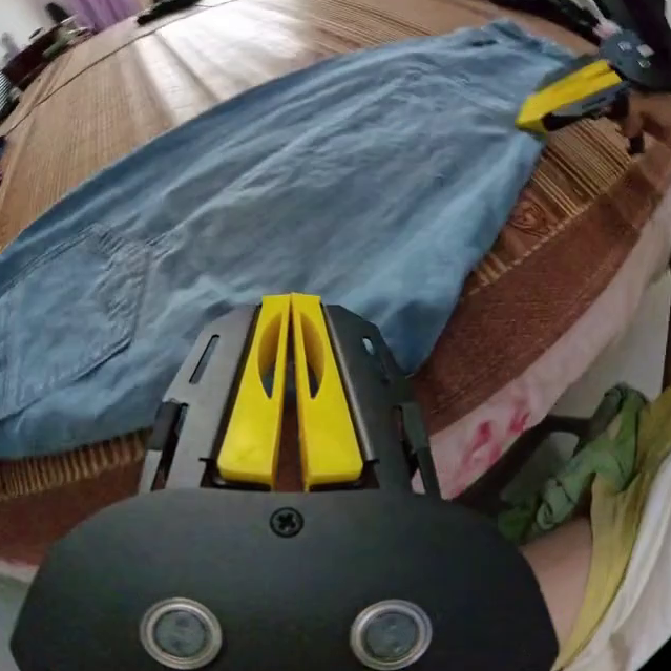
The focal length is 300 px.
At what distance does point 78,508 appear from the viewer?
0.256m

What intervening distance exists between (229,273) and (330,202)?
147 millimetres

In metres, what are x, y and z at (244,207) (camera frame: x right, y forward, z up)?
(-0.111, 0.332, 0.158)

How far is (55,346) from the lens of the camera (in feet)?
0.933

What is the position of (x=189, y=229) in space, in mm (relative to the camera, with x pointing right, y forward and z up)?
(-183, 329, 133)

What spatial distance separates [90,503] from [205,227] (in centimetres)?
39.1

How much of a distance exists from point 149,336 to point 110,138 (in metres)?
0.607

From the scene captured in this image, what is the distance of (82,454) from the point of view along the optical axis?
0.278m

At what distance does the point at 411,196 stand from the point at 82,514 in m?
0.570

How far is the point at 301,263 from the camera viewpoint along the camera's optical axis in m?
0.321

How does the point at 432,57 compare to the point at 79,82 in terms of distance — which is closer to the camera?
the point at 432,57

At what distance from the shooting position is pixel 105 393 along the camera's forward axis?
27.8 centimetres

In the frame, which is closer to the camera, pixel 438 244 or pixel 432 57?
pixel 438 244

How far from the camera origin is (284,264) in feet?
1.056

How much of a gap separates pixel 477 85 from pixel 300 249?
0.543 meters

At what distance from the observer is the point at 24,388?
0.248 metres

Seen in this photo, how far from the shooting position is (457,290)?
297 millimetres

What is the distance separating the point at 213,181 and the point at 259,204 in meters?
0.081

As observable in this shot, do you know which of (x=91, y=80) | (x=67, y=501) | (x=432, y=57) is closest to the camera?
(x=67, y=501)

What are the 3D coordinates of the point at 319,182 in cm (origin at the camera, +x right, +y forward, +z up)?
(-1.5, 33.3, 18.7)

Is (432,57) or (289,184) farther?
(432,57)

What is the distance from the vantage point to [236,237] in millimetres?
325

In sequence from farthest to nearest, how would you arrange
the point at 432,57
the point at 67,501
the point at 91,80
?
the point at 91,80 → the point at 432,57 → the point at 67,501
